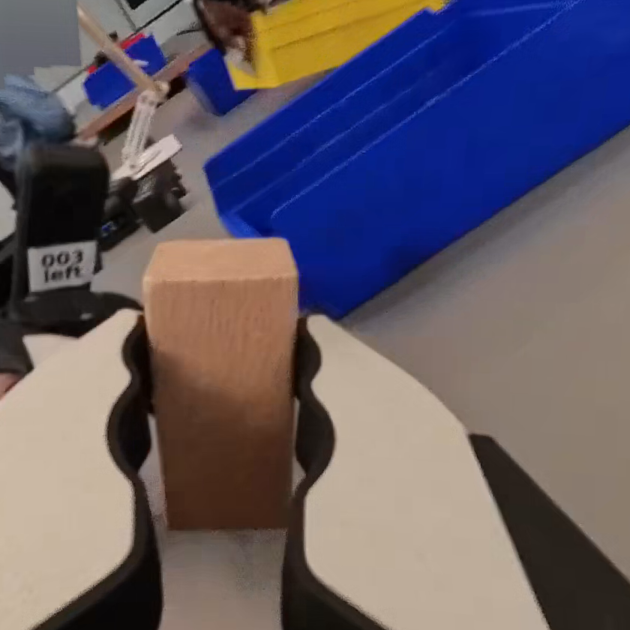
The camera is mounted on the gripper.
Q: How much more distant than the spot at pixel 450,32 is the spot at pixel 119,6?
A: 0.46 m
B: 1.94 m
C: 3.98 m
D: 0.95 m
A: C
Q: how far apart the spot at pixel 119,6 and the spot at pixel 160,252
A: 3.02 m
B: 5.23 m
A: B
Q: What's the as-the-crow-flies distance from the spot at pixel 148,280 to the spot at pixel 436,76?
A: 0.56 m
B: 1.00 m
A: A
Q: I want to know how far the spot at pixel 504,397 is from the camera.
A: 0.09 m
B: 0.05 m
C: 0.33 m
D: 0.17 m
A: C
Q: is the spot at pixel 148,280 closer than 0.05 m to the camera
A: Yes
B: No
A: B
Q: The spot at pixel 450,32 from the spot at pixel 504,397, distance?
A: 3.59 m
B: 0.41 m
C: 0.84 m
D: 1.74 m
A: B
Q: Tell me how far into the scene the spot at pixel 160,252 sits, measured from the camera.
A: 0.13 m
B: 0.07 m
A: A
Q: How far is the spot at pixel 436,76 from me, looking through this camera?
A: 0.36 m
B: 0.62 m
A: B
